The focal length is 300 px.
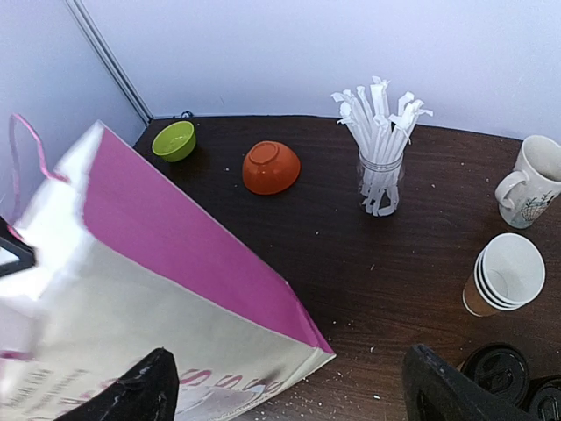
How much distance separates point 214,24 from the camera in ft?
1.757

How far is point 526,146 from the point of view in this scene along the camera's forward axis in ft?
1.078

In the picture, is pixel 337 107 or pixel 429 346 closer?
pixel 429 346

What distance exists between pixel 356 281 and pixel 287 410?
0.213 metres

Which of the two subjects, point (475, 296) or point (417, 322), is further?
point (417, 322)

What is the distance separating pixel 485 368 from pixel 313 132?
53.5 centimetres

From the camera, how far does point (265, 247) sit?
497 mm

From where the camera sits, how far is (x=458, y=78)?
459 millimetres

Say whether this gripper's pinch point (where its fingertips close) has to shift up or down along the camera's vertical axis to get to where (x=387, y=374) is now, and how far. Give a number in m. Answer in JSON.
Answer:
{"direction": "down", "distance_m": 0.169}

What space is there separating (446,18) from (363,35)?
15.6cm

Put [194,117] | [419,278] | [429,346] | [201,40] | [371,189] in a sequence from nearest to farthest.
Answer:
[429,346], [419,278], [371,189], [201,40], [194,117]

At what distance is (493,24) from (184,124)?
69.1cm

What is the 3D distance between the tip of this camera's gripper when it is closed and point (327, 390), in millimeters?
325

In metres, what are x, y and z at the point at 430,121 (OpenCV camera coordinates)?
(0.313, -0.185, 0.565)

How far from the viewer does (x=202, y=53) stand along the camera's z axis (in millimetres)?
609

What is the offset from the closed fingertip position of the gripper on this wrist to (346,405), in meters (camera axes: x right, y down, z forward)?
(0.081, 0.208, 0.239)

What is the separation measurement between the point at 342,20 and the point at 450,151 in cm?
32.3

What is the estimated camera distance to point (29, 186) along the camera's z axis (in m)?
0.535

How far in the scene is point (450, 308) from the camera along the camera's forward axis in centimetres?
36.7

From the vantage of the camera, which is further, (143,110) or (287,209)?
(143,110)

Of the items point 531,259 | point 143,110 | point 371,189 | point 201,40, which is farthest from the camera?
point 143,110

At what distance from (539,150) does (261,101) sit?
590 mm

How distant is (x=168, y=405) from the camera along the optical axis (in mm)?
83

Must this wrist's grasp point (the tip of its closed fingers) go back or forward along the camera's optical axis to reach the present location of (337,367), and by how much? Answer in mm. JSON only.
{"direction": "forward", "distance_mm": 271}

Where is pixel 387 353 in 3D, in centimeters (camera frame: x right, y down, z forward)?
(14.0, 19.8, 35.8)

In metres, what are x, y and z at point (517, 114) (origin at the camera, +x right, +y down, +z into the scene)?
(0.475, -0.191, 0.455)

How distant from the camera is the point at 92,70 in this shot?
650mm
